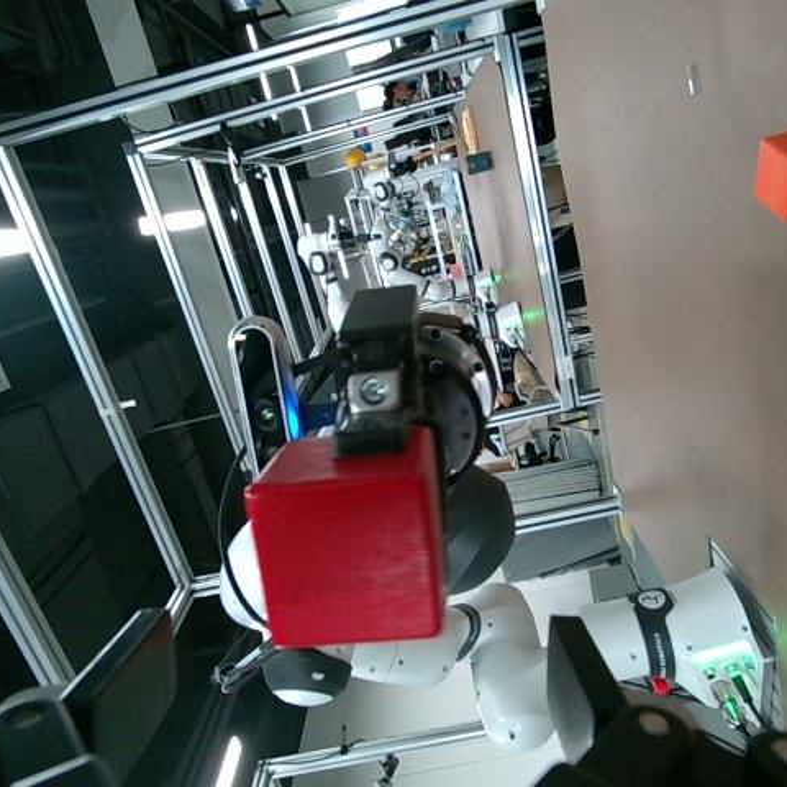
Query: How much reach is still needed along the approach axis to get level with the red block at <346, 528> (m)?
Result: Looks like 0.047 m.
